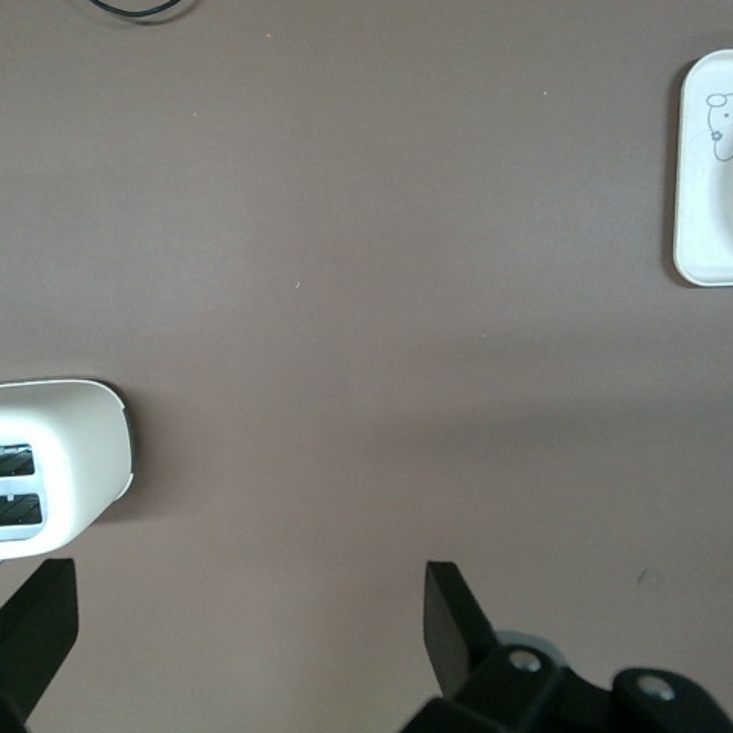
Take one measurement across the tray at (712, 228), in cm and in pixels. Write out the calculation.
Real size ≈ 22.4 cm
Edge pixels: (721, 51), (721, 286)
Size in pixels = 286 - 51 = 235 px
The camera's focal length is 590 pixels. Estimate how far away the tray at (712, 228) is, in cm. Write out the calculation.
Distance from the camera = focal length · real size / size in pixels = 590 · 22.4 / 235 = 56.2 cm
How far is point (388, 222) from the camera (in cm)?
59.7
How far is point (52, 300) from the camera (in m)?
0.617
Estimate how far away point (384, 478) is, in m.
0.625
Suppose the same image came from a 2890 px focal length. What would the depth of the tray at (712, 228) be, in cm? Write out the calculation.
Distance from the camera = focal length · real size / size in pixels = 2890 · 22.4 / 235 = 275.5 cm
